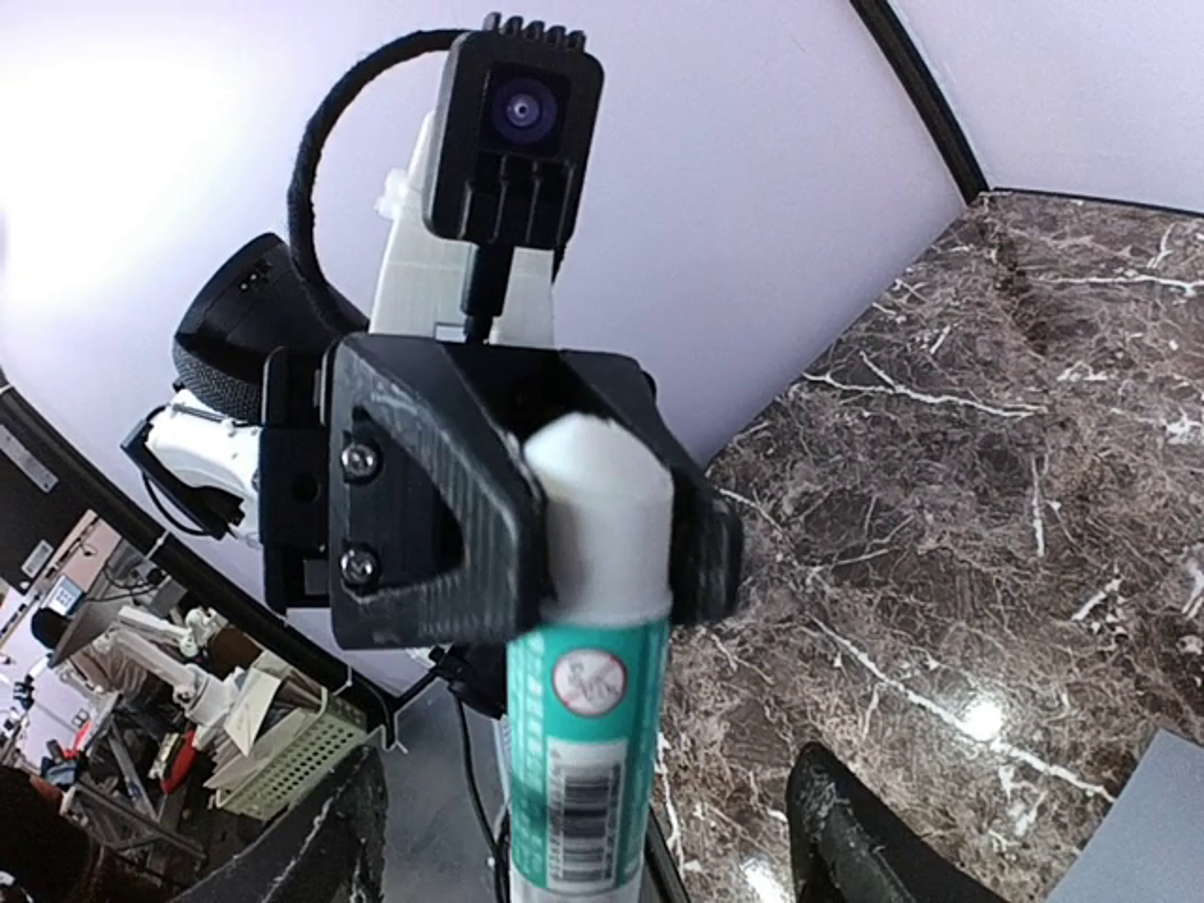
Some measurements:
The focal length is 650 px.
The estimated length of the white cap at (x=608, y=488) is 28 millimetres.
To fit around the white cap at (x=608, y=488), the fingers should spread 16 millimetres.
The white cap at (x=608, y=488) has a depth from the camera of 79 millimetres.
The scene depth at the teal-and-white glue stick is 82 millimetres.
